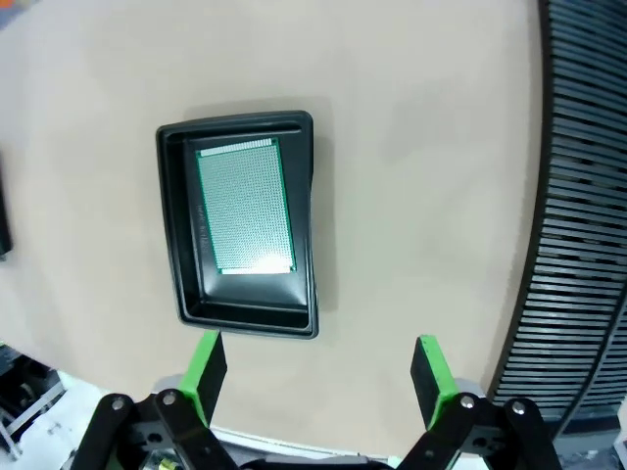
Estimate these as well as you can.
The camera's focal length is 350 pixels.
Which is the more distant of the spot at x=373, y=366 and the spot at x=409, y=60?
the spot at x=373, y=366
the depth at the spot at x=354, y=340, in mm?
323 mm
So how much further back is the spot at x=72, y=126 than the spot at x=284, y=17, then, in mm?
77 mm
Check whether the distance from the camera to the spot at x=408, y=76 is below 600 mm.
yes
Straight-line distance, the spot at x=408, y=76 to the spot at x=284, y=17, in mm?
115 mm
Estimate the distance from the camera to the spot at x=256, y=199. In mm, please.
302 mm
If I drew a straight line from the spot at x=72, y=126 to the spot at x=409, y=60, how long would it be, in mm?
369 mm
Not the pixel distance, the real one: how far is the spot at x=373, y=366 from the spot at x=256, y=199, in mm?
195 mm
